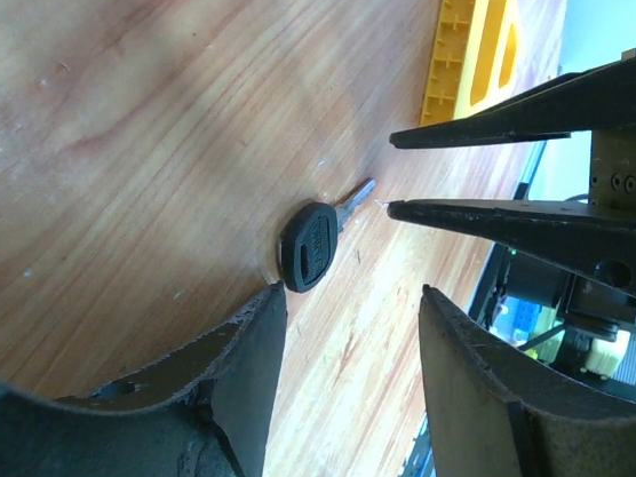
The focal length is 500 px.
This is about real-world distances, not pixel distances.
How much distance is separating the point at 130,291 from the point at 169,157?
1.14 inches

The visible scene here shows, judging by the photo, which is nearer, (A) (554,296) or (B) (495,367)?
(B) (495,367)

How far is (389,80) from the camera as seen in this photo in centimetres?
18.6

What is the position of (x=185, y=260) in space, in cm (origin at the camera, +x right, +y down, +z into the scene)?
(-3.0, 0.5, 11.7)

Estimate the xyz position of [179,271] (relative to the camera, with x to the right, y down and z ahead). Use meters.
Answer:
(-0.032, 0.008, 0.116)

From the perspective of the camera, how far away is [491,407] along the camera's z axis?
0.229 feet

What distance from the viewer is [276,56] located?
4.97 inches

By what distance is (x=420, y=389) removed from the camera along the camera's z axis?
36.3cm

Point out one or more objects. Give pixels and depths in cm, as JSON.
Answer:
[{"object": "black-headed metal key", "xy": [309, 246], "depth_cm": 15.5}]

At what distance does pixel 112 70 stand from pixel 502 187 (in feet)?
1.39

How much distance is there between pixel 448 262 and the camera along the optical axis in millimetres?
340

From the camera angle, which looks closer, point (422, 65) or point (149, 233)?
point (149, 233)

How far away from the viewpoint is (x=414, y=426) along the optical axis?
372 mm

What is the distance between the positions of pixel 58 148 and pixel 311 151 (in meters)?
0.08

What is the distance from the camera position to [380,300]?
238 mm

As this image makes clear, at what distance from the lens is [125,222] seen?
0.10 metres

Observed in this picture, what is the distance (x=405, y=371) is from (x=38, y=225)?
0.26 metres

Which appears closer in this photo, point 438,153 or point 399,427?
point 438,153
